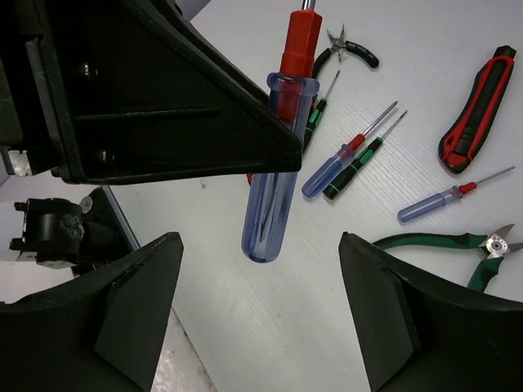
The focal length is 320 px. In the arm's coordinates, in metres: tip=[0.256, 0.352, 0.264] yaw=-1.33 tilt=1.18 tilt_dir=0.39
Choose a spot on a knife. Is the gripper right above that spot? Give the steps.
Knife: pixel (478, 110)
Going straight down, the gripper lands at: (258, 239)
Error right in the image ≈ 0.170 m
Error up in the image ≈ 0.170 m
Image right, in the arm's axes = (cos(yaw), sin(yaw)) = (cos(-1.33), sin(-1.33)) = (0.238, -0.971)
Image up, in the arm's axes = (-sin(yaw), cos(yaw)) = (0.971, 0.238)
Move = error right · image right + error up · image up = 0.170 · (0.238, -0.971) + 0.170 · (0.971, 0.238) = (0.206, -0.125) m
Target = tip + move = (0.256, 0.352) + (0.206, -0.125) = (0.462, 0.227) m
Distance to move = √(0.206² + (-0.125)²) = 0.241 m
Lined up (within 0.02 m)? 0.241 ≥ 0.02, so no
